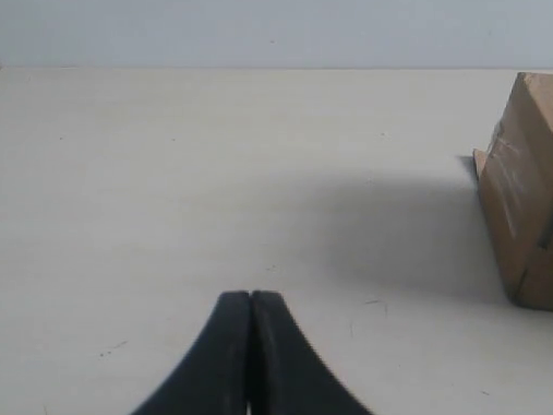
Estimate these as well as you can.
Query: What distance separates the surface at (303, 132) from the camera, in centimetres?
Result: 53.0 centimetres
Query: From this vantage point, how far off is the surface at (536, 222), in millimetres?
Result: 328 millimetres
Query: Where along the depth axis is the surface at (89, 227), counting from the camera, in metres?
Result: 0.409 metres
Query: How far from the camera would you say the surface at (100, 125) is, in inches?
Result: 21.3 inches
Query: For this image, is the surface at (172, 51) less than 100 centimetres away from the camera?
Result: yes
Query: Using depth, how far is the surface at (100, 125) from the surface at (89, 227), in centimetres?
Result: 16.8 centimetres
